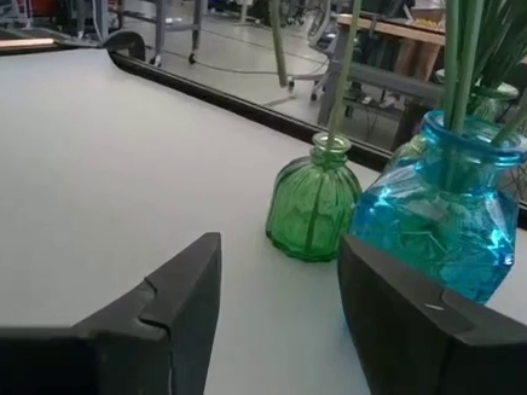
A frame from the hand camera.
<question>Suppose each object is pasted where the other one was. Is the blue vase near (435, 215) now to the left or right of the green vase near (318, 190)?</question>
<answer>left</answer>
<question>If this photo were mirrored by mistake, on which side of the blue vase near (435, 215) would the green vase near (318, 190) appear, right or left?</question>
<answer>right</answer>
<question>In a camera coordinate system whose z axis points into the scene, would the green vase near (318, 190) sit at a lower z than the blue vase near (435, 215)?</question>
<answer>no</answer>
<question>Relative to the green vase near (318, 190), does the blue vase near (435, 215) belong to the foreground or the background of the shot?</question>
<answer>the foreground</answer>
